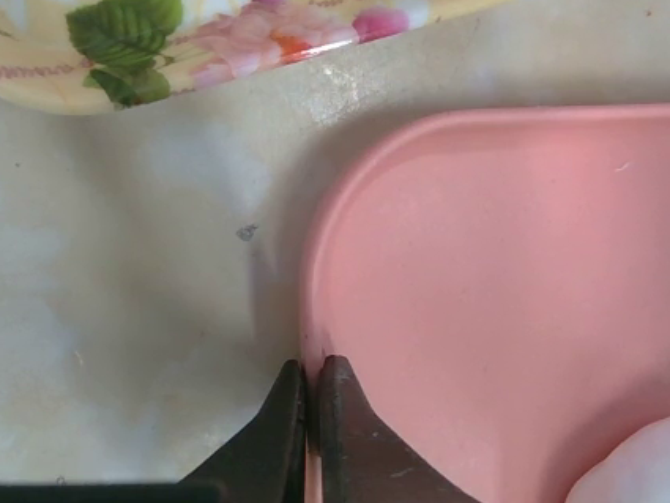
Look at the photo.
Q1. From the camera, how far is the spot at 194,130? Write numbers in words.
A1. One hundred thirty-one millimetres

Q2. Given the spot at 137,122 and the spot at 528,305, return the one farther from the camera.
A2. The spot at 528,305

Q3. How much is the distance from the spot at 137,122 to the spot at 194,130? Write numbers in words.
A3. Eleven millimetres

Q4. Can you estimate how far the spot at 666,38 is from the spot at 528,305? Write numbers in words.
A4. Seventy-three millimetres

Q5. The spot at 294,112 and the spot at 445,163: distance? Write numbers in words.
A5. Thirty-six millimetres

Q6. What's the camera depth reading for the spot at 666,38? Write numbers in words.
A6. One hundred seventy millimetres

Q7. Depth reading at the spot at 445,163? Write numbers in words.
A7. One hundred fifty-one millimetres

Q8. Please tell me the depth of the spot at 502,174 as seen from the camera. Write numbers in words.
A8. One hundred fifty-seven millimetres

